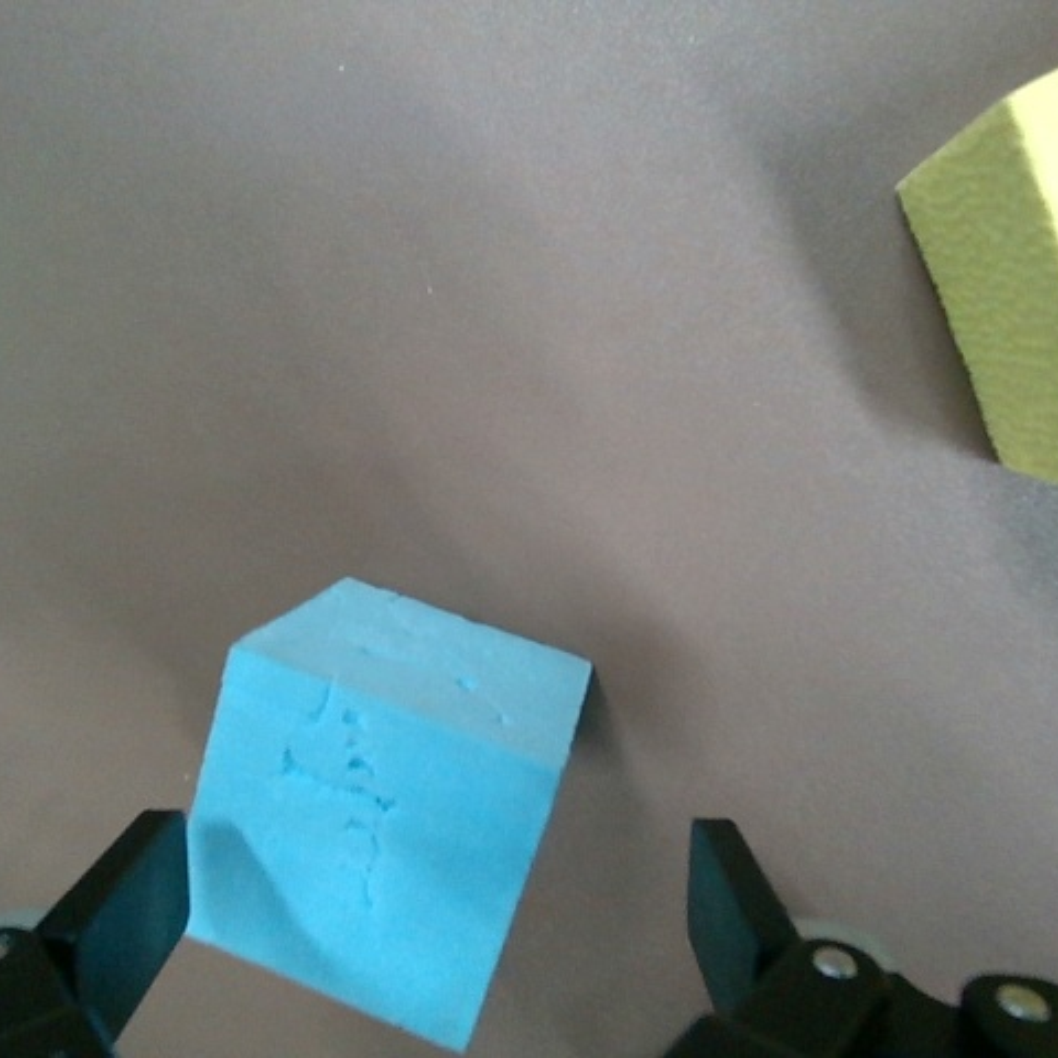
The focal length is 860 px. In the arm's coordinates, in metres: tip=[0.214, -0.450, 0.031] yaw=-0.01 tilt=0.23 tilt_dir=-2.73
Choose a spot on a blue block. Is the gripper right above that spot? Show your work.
Blue block: at (389, 805)
Where the gripper would land: (440, 861)
Gap right in the image ≈ -0.004 m
Gap up in the image ≈ 0.019 m
Image right, in the arm's axes = (cos(yaw), sin(yaw)) = (cos(-0.01), sin(-0.01)) = (1.000, -0.010)
Image up, in the arm's axes = (-sin(yaw), cos(yaw)) = (0.010, 1.000)
Move = gap right * image right + gap up * image up = -0.004 * (1.000, -0.010) + 0.019 * (0.010, 1.000) = (-0.004, 0.019) m
Goal = tip + move = (0.214, -0.450) + (-0.004, 0.019) = (0.210, -0.431) m
Length of the move = sqrt((-0.004)^2 + 0.019^2) = 0.019 m
Lined up (within 0.02 m)? 0.019 < 0.02, so yes
